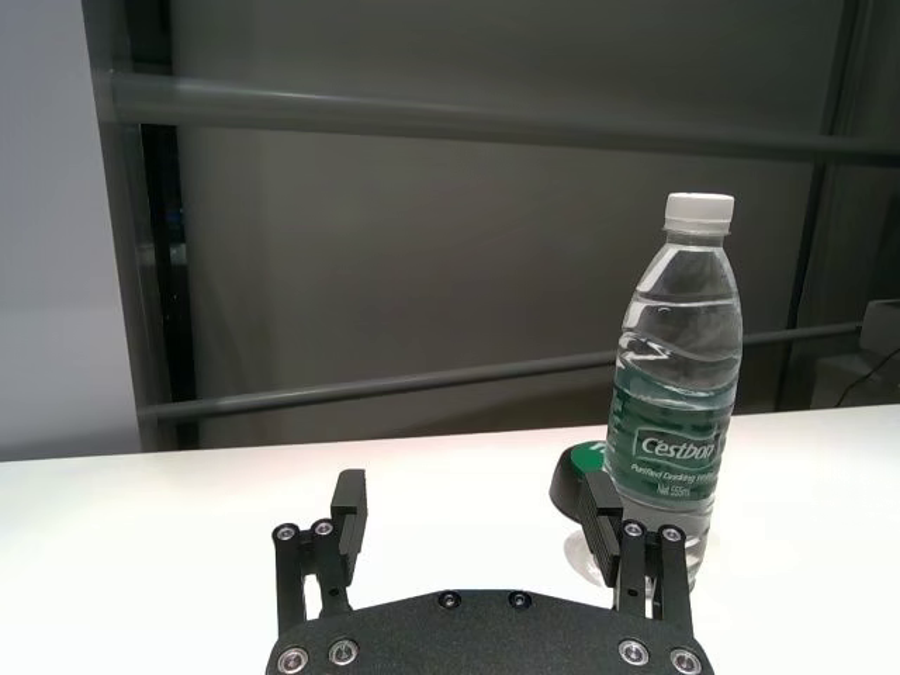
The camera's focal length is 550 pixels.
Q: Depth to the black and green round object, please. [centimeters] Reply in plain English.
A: I'd estimate 40.8cm.
